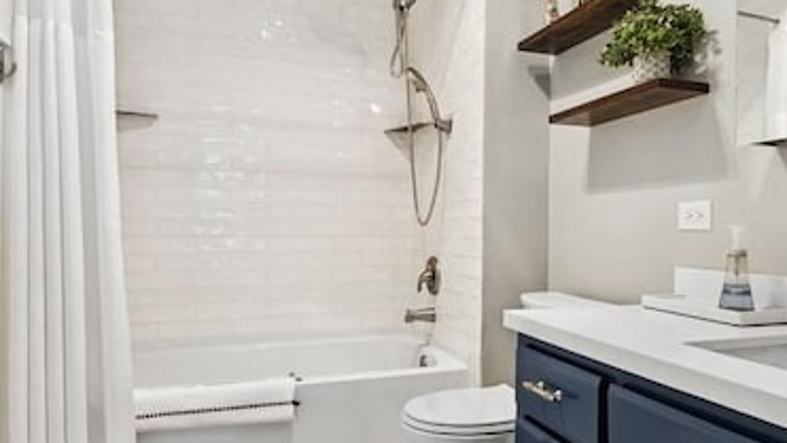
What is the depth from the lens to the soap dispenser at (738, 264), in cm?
161.3
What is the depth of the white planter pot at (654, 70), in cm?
193.4
